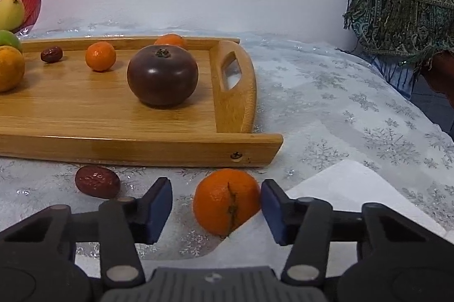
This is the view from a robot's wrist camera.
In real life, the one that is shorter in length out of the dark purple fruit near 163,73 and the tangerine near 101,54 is the tangerine.
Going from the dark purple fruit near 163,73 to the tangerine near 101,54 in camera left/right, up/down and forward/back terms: 8.6 centimetres to the left, 3.2 centimetres up and 7.4 centimetres forward.
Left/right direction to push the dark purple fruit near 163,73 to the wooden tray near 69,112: left.
